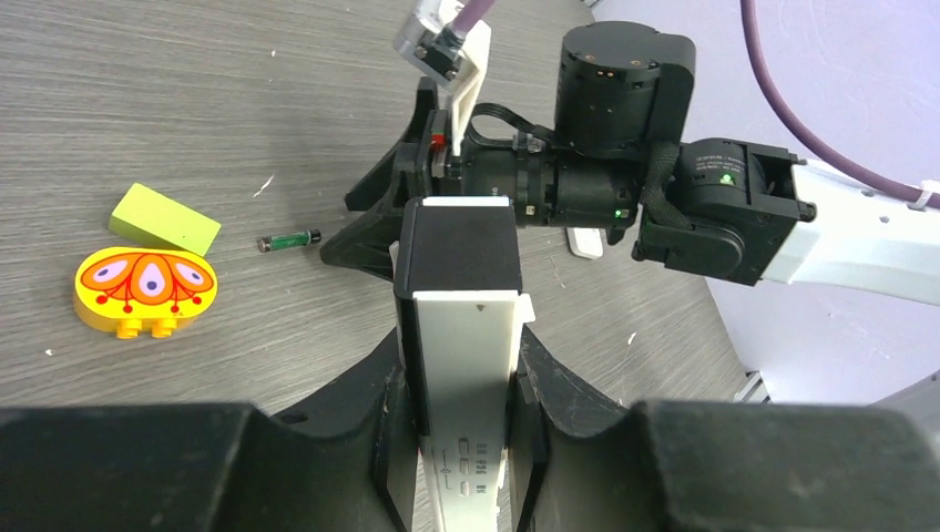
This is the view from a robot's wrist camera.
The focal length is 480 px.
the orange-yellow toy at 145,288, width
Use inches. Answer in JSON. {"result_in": 1.7}
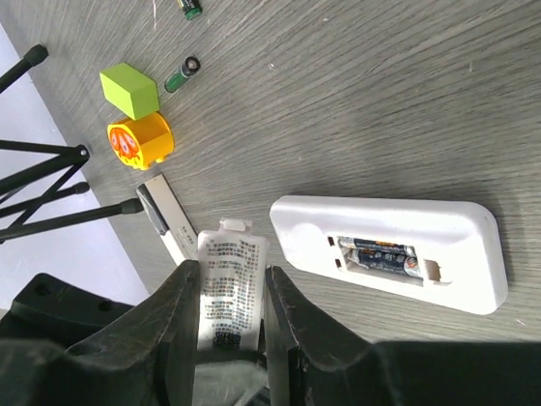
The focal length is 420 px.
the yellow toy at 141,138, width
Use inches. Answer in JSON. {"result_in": 1.6}
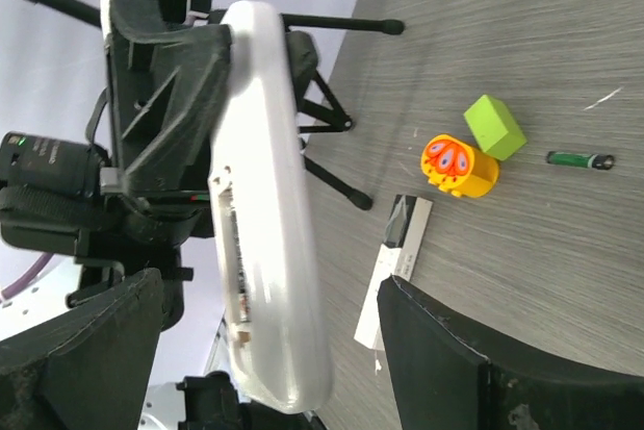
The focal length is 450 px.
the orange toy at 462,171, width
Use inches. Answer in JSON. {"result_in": 1.6}
